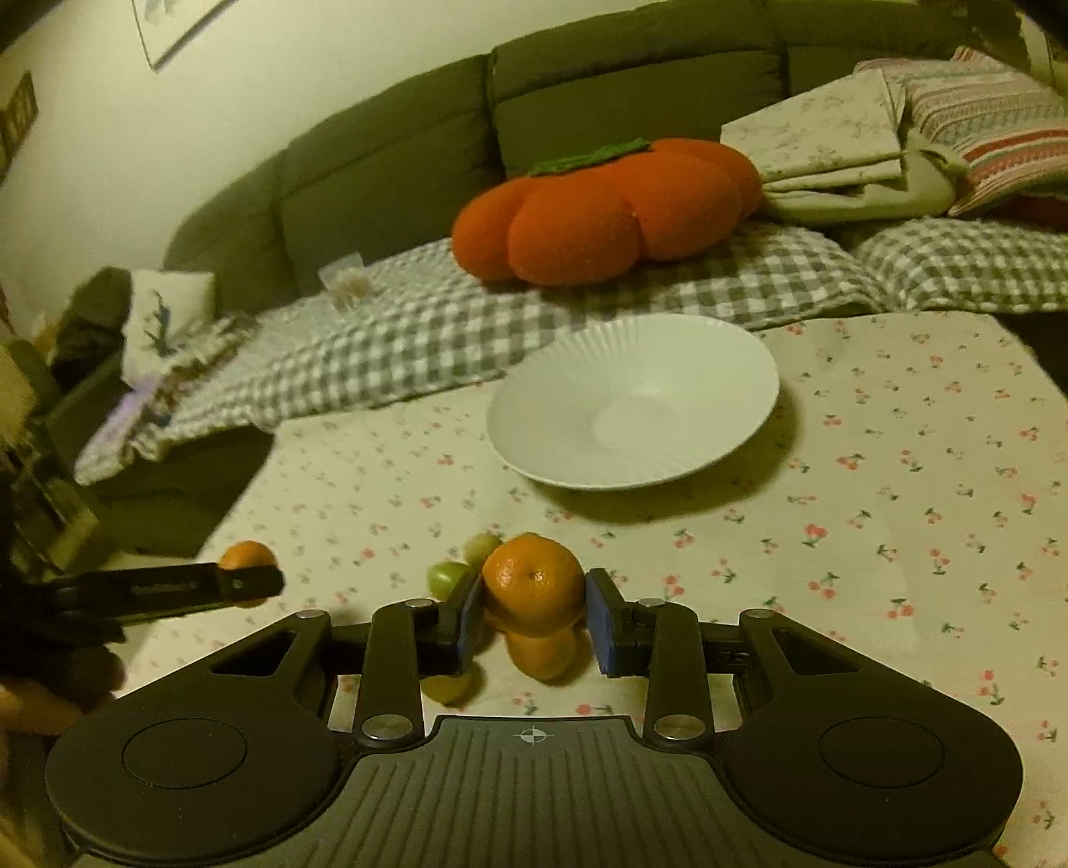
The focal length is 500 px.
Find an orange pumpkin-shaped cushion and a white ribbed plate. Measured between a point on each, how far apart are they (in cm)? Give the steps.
Orange pumpkin-shaped cushion: at (573, 224), depth ≈ 41.7 cm
White ribbed plate: at (632, 402), depth ≈ 39.1 cm
Difference in the image plane ≈ 17.4 cm
Depth difference = 41.7 − 39.1 = 2.6 cm
Distance = √(difference in the image plane² + depth difference²) = √(17.4² + 2.6²) = 17.6 cm
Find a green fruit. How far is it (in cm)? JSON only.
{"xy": [439, 577], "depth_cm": 27.7}
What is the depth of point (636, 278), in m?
0.47
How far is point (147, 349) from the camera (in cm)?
106.3
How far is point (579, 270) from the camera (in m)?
0.44
